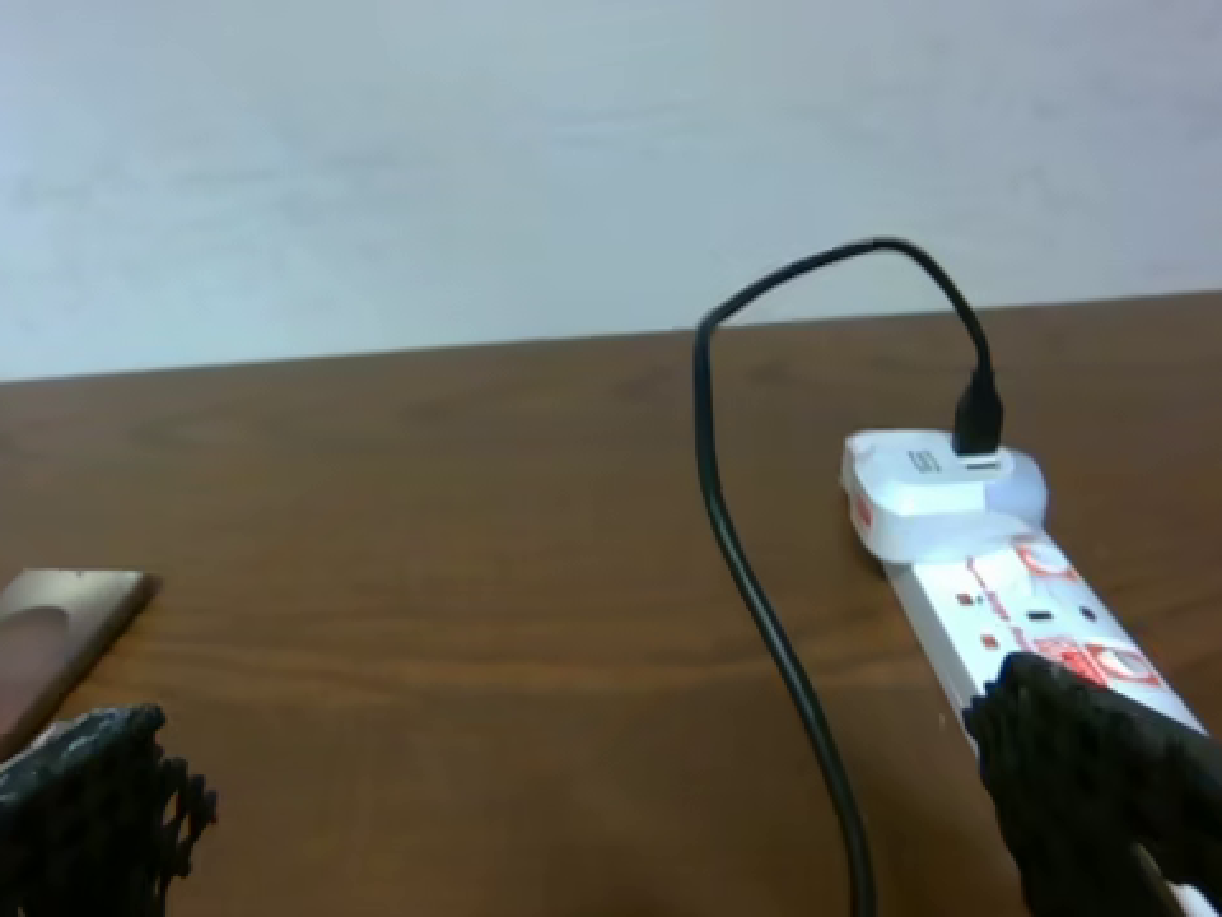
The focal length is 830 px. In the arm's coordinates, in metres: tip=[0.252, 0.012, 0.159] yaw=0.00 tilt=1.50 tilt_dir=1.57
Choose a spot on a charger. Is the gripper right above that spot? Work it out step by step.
Charger: at (749, 587)
Where the gripper would land: below the picture
Error right in the picture ≈ 0.044 m
Error up in the picture ≈ 0.083 m
Picture right, in the arm's axes = (cos(yaw), sin(yaw)) = (cos(0.00), sin(0.00)) = (1.000, 0.000)
Picture up, in the arm's axes = (-sin(yaw), cos(yaw)) = (0.000, 1.000)
Move = error right × picture right + error up × picture up = 0.044 × (1.000, 0.000) + 0.083 × (0.000, 1.000) = (0.044, 0.083) m
Target = tip + move = (0.252, 0.012) + (0.044, 0.083) = (0.296, 0.095) m
Length of the move = √(0.044² + 0.083²) = 0.094 m
Lined up (within 0.02 m)? 0.094 ≥ 0.02, so no
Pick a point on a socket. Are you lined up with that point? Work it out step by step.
Socket: at (1004, 574)
Where the gripper would land: below the picture
Error right in the picture ≈ 0.169 m
Error up in the picture ≈ 0.191 m
Picture right, in the arm's axes = (cos(yaw), sin(yaw)) = (cos(0.00), sin(0.00)) = (1.000, 0.000)
Picture up, in the arm's axes = (-sin(yaw), cos(yaw)) = (0.000, 1.000)
Move = error right × picture right + error up × picture up = 0.169 × (1.000, 0.000) + 0.191 × (0.000, 1.000) = (0.169, 0.191) m
Target = tip + move = (0.252, 0.012) + (0.169, 0.191) = (0.421, 0.203) m
Length of the move = √(0.169² + 0.191²) = 0.255 m
Lined up (within 0.02 m)? 0.255 ≥ 0.02, so no
